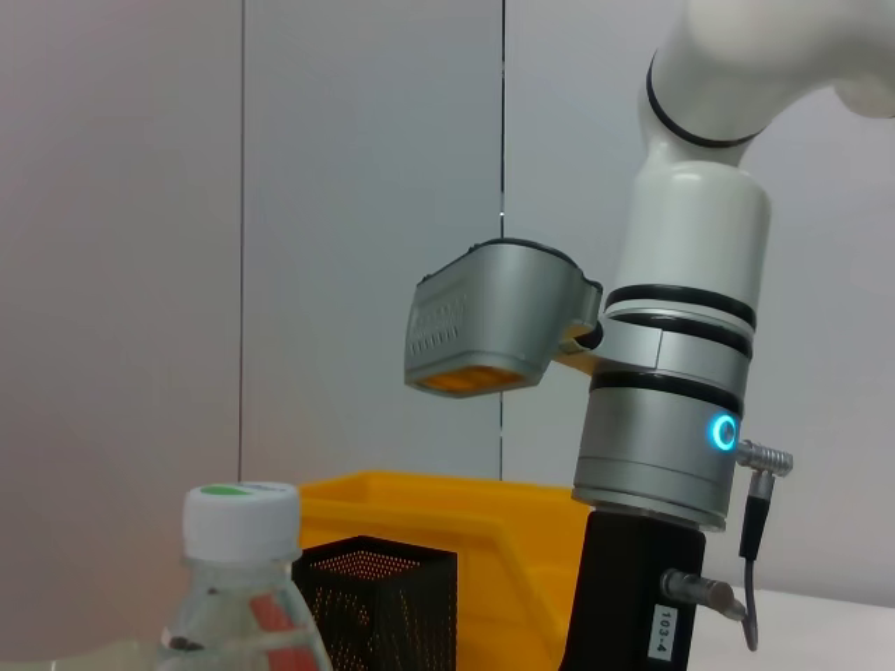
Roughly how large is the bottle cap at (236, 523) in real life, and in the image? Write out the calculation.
Real size: about 3.1 cm
Endpoints: (183, 523), (298, 523)
Size in the image = 298 - 183 = 115 px
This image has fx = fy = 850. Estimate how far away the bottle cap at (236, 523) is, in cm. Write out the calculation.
Depth = focal length * real size / size in the image = 850 * 3.1 / 115 = 22.9 cm
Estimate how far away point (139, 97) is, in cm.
56.3
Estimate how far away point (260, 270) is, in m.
0.65
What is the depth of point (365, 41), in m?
0.77
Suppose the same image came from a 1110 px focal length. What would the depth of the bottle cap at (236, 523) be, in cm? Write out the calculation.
Depth = focal length * real size / size in the image = 1110 * 3.1 / 115 = 29.9 cm
